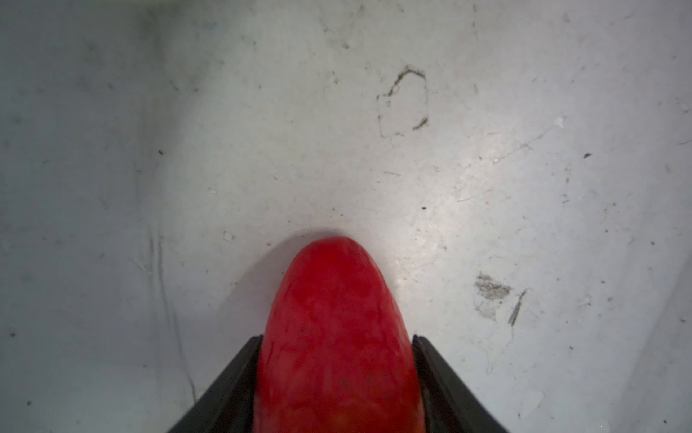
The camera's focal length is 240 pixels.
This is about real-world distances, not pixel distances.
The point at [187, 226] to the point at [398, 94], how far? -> 0.094 metres
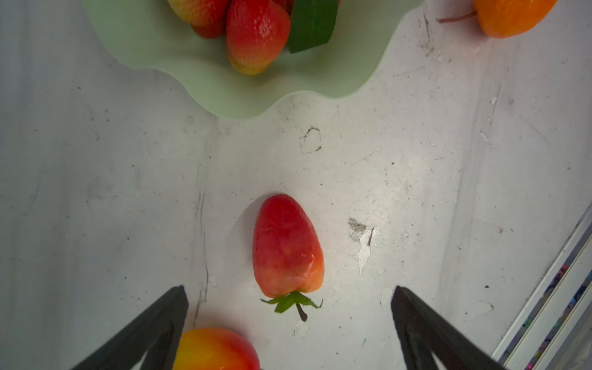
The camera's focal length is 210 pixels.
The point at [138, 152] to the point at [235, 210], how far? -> 0.096 metres
